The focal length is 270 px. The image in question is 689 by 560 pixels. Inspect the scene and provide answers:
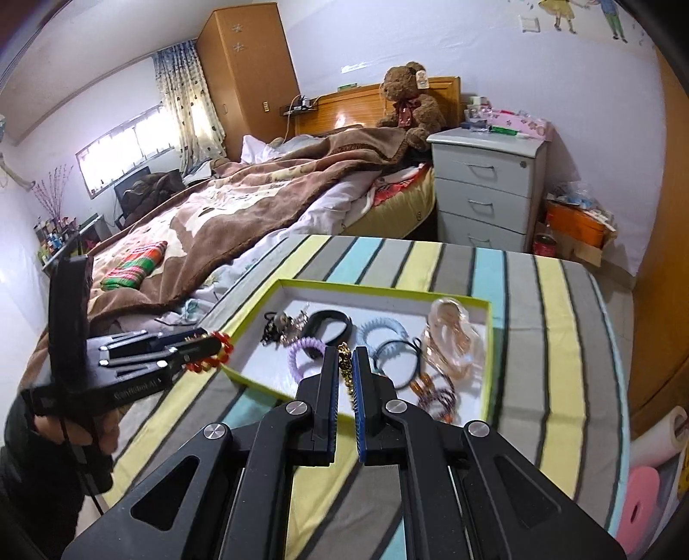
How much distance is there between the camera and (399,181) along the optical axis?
94.2 cm

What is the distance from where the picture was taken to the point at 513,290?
11.88 inches

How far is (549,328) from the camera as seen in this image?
0.242 m

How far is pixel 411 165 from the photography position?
1.007 meters

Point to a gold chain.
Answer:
(347, 375)

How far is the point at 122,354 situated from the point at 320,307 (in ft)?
0.822

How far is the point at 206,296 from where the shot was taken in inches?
22.14

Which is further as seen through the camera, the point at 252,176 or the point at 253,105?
the point at 253,105

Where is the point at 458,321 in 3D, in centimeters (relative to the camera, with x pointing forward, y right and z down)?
(24.5, 11.5, 3.2)

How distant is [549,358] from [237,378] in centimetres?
34.8

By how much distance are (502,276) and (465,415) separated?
0.708 ft

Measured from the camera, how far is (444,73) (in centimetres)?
94.5

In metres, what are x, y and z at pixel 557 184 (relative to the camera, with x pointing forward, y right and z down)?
(0.833, 0.969, -0.475)

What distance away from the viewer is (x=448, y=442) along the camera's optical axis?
63mm

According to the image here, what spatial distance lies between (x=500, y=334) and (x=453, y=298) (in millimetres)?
72

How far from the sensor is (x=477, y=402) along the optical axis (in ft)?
0.682

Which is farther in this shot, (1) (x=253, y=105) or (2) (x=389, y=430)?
(1) (x=253, y=105)

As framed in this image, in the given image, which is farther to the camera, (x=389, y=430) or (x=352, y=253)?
(x=352, y=253)
